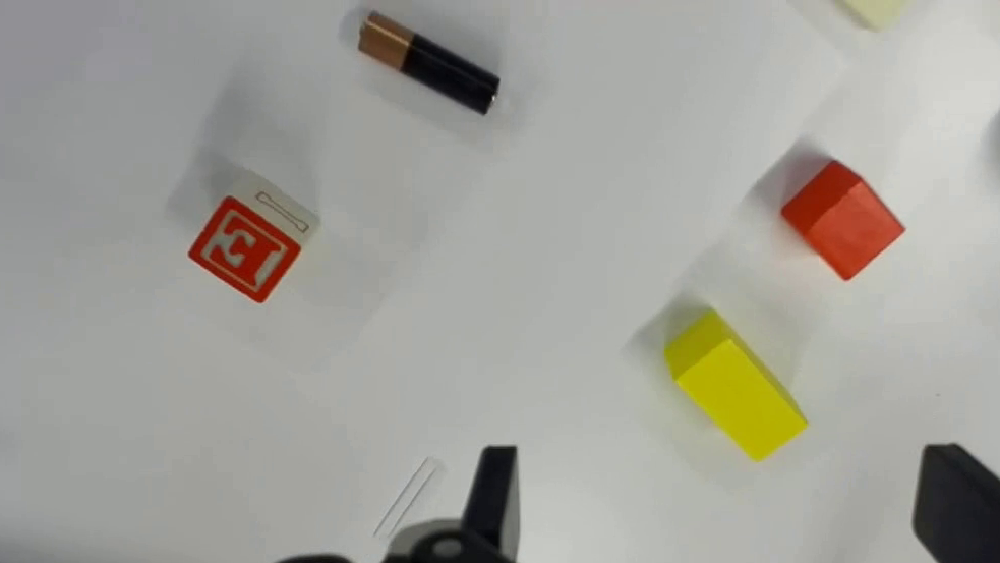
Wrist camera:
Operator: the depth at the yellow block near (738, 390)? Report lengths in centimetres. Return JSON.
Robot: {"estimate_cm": 31.2}
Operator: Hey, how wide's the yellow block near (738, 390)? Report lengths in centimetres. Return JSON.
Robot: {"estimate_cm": 3.0}
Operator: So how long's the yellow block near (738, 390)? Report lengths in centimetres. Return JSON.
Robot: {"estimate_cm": 6.7}
